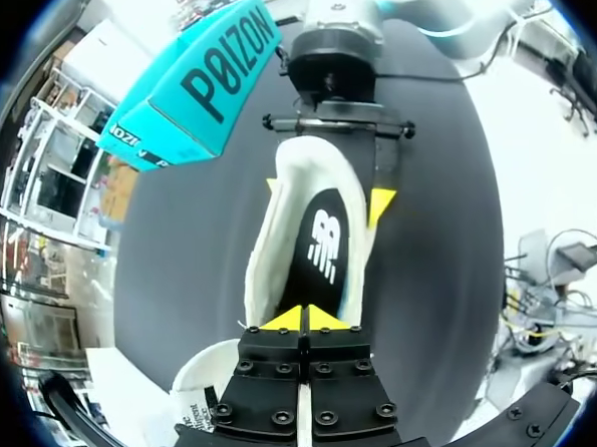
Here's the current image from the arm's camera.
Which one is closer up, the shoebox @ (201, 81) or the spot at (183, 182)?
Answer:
Should be the shoebox @ (201, 81).
